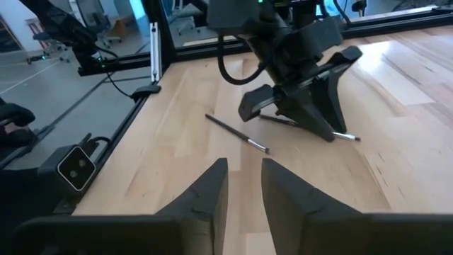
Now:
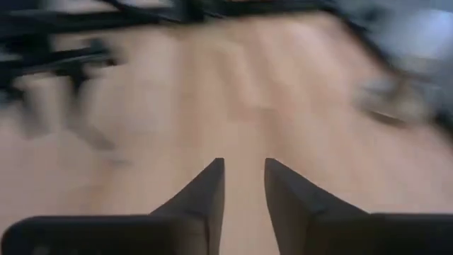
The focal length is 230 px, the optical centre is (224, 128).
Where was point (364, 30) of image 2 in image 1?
out of view
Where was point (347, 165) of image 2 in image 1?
out of view
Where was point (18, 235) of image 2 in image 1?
on the gripper
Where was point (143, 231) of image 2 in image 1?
on the gripper
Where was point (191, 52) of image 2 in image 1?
hidden
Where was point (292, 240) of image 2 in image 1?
on the gripper
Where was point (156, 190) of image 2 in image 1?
[339, 182]
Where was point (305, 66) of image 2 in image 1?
out of view
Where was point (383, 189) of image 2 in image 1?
out of view
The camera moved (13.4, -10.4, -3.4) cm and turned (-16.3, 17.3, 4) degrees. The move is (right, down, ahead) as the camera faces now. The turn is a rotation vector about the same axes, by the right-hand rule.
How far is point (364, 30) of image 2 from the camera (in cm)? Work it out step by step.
Match in image 1: out of view, so can't triangulate
Estimated depth ≈ 50.9 cm
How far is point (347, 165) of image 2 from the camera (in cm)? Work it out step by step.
Match in image 1: out of view, so can't triangulate
Estimated depth ≈ 32.5 cm
